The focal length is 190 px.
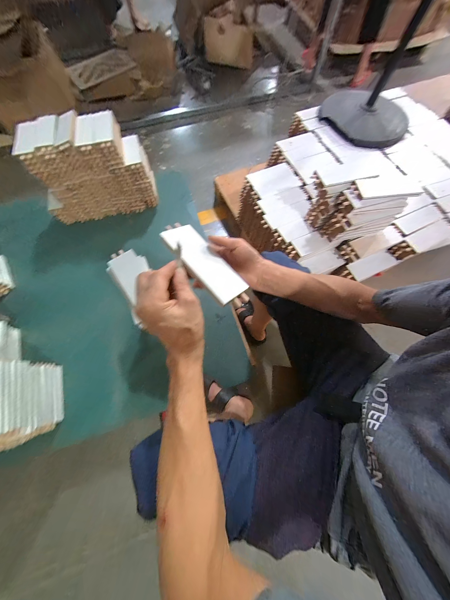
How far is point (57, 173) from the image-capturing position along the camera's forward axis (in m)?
0.73

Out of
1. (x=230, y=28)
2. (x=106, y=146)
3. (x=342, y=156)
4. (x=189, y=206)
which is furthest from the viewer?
(x=230, y=28)

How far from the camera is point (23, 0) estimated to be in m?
1.18

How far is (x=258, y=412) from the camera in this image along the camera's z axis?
29.47 inches

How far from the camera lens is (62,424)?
702 mm

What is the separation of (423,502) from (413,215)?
862 mm

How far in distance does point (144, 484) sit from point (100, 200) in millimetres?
1035

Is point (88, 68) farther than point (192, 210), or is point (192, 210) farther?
point (88, 68)

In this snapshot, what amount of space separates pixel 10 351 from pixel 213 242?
0.82 meters

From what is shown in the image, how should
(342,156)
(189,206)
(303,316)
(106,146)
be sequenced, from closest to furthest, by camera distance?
(303,316)
(106,146)
(342,156)
(189,206)

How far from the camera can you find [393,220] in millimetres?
648

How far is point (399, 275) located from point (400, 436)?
3.033 ft

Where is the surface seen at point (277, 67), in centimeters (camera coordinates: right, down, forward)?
(46.2, -205.4, 166.8)

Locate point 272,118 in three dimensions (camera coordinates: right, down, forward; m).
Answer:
(0.361, -1.372, 1.429)

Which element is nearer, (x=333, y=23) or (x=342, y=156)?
(x=342, y=156)

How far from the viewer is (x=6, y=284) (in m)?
0.79

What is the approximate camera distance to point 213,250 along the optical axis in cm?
36.4

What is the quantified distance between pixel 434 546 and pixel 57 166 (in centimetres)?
118.2

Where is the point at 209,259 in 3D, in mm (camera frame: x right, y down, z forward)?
(-27, -75, 346)

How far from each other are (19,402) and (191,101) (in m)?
2.35

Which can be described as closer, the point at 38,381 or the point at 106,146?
the point at 38,381

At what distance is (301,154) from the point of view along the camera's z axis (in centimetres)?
78.0

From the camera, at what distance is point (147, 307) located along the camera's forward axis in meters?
0.22
